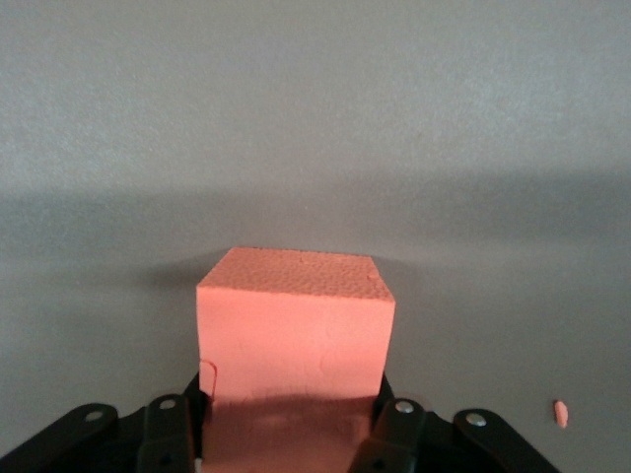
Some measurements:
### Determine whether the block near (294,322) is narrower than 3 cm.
No

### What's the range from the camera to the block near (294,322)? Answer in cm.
11.6 cm

